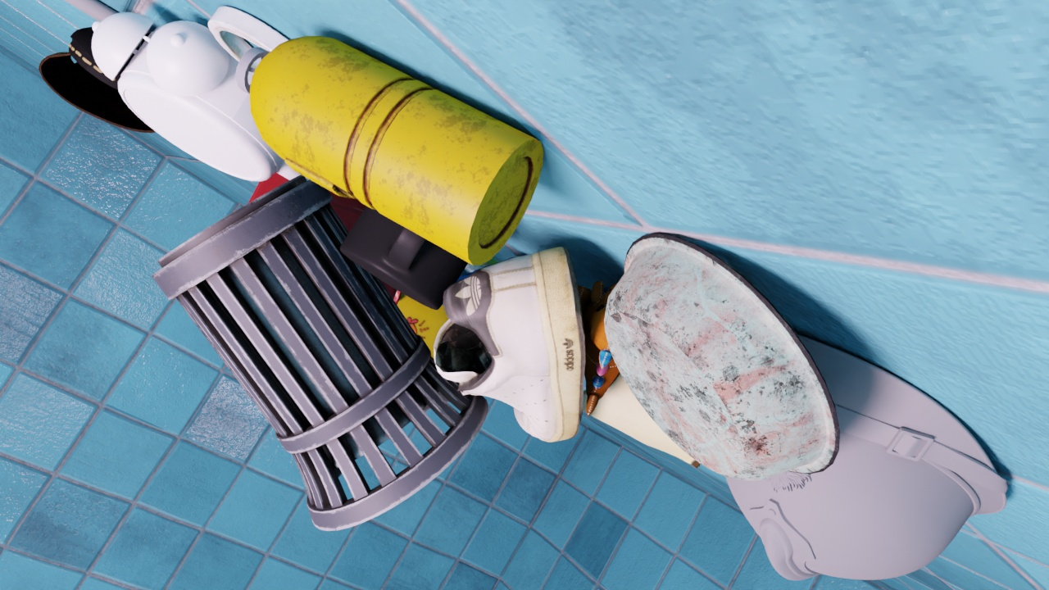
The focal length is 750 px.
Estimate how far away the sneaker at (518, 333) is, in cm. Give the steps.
Edge pixels: (548, 248), (548, 442)
True size across the line of sight ≈ 14.4 cm
Size in pixels = 442 - 248 = 194 px
Distance = focal length * true size / size in pixels = 750 * 14.4 / 194 = 55.7 cm
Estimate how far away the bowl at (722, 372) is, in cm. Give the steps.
Edge pixels: (630, 246), (827, 467)
True size across the line of sight ≈ 16.2 cm
Size in pixels = sqrt((827 - 630)^2 + (467 - 246)^2) = 296 px
Distance = focal length * true size / size in pixels = 750 * 16.2 / 296 = 41.0 cm
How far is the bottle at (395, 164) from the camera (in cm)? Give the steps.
Edge pixels: (254, 73), (525, 213)
True size across the line of sight ≈ 15.7 cm
Size in pixels = sqrt((525 - 254)^2 + (213 - 73)^2) = 305 px
Distance = focal length * true size / size in pixels = 750 * 15.7 / 305 = 38.6 cm
